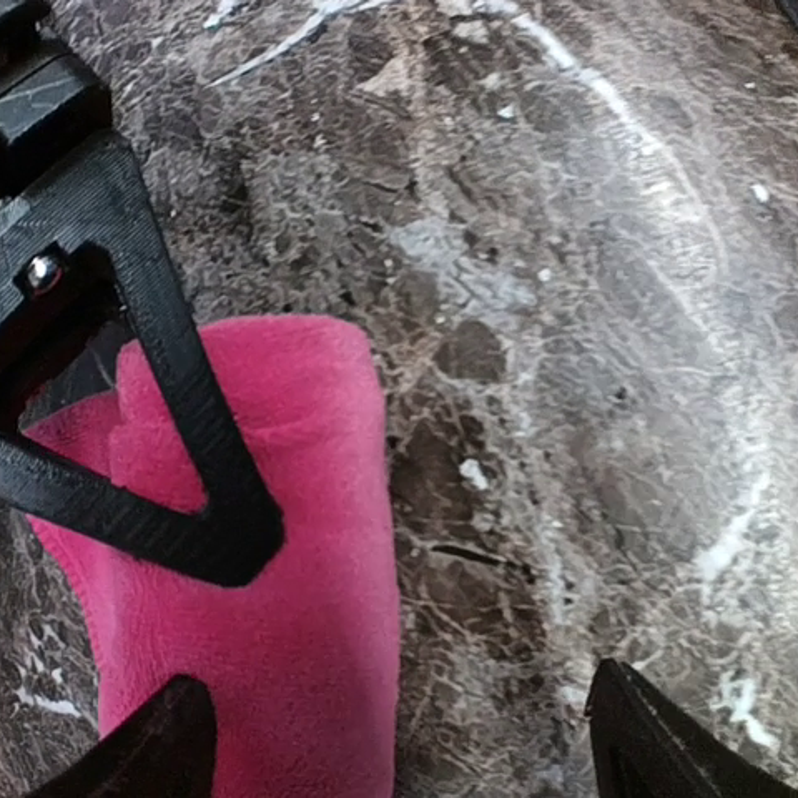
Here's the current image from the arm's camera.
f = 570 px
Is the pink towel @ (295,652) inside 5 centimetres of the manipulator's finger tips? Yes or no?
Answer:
Yes.
